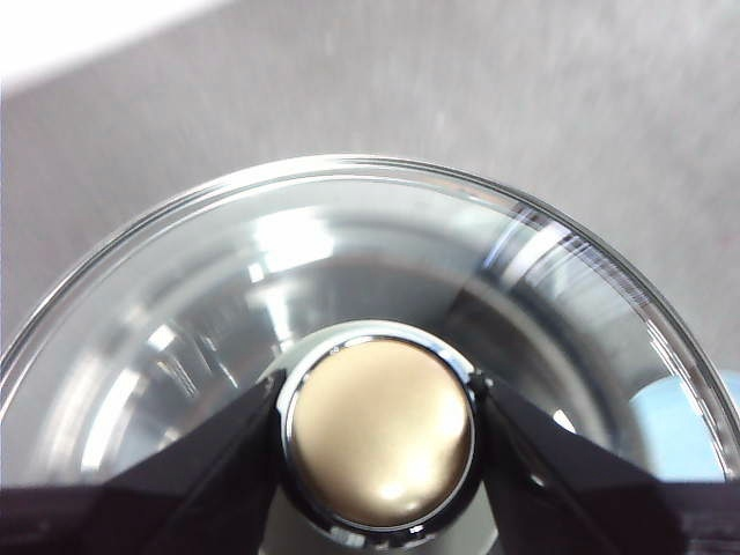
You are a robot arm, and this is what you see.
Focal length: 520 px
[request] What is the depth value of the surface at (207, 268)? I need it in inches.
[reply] 7 inches from the camera.
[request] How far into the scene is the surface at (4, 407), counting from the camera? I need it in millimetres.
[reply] 149 millimetres, roughly.
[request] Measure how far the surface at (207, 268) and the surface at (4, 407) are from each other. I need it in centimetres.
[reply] Straight line: 7 centimetres.
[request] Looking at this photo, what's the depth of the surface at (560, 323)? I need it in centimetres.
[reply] I'd say 18 centimetres.
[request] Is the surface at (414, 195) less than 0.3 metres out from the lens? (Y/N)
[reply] Y.
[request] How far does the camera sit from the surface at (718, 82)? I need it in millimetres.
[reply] Maybe 556 millimetres.
